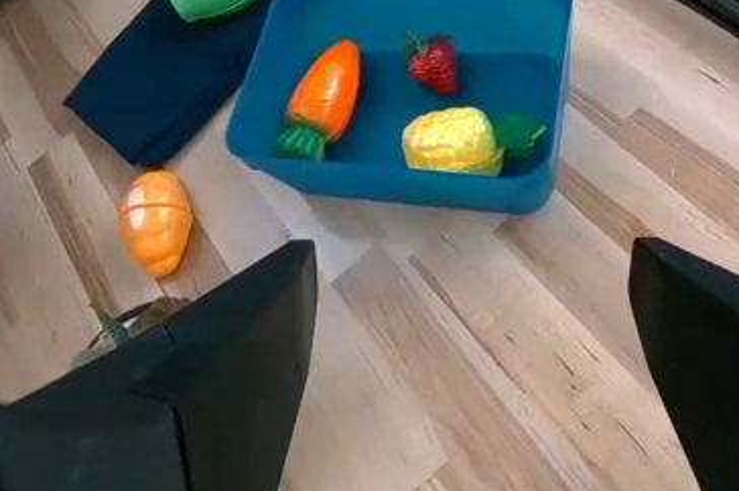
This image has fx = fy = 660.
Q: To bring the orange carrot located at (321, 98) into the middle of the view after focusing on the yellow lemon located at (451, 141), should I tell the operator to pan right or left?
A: Left
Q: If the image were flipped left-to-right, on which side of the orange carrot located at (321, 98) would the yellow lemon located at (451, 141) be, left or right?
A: Left
